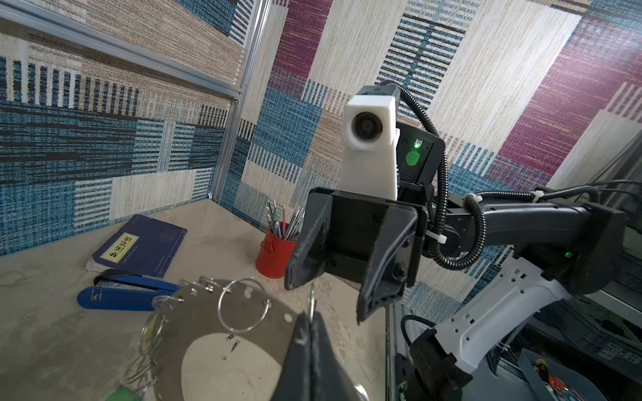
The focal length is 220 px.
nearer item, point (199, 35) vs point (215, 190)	Point (199, 35)
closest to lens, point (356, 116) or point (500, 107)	Point (356, 116)
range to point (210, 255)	592 mm
